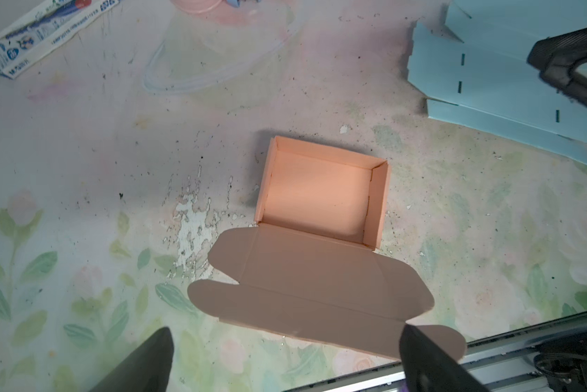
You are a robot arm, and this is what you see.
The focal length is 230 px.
State whether the peach paper box at x=316, y=193 appears left or right of the gripper.
right
I want to know how far the peach paper box at x=316, y=193 is from the camera.
around 33.0 centimetres
